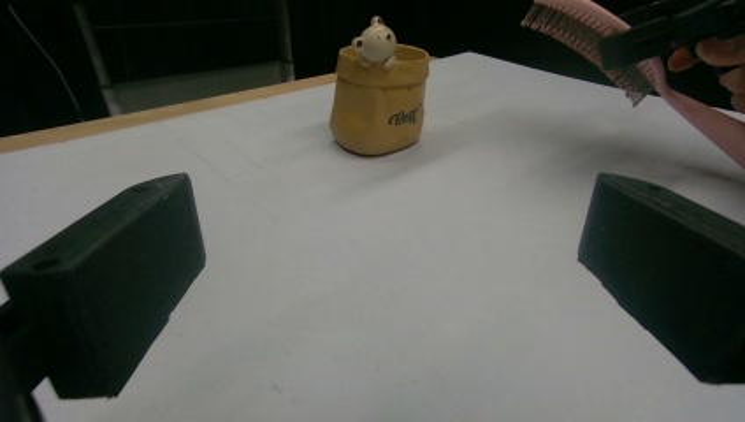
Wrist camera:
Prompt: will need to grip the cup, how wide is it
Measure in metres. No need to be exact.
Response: The cup: about 0.07 meters.

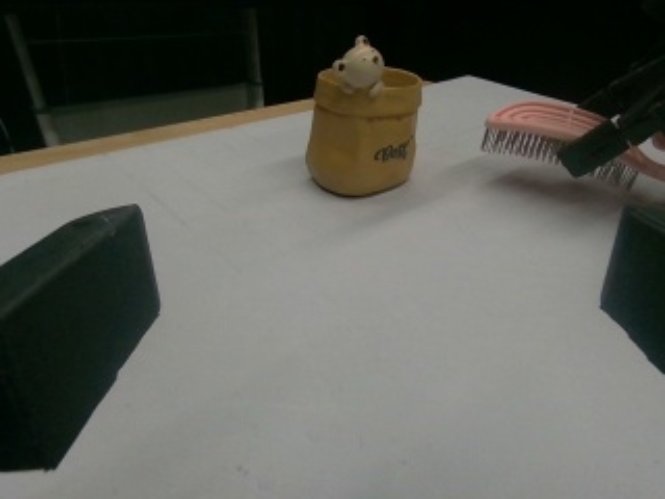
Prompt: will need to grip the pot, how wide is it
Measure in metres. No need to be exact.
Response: The pot: about 0.07 meters.

